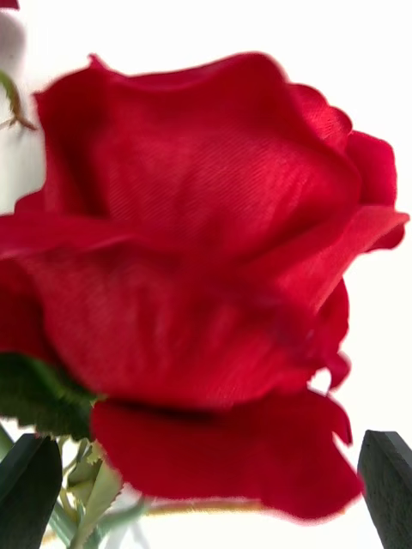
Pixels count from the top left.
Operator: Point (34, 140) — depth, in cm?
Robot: approx. 10.4cm
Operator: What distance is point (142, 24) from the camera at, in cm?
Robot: approx. 9.5cm
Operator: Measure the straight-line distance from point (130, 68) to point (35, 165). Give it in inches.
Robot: approx. 1.6in
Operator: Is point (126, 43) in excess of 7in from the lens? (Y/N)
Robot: N
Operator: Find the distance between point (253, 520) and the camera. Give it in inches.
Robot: approx. 5.0in
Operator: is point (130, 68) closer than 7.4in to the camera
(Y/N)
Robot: Y
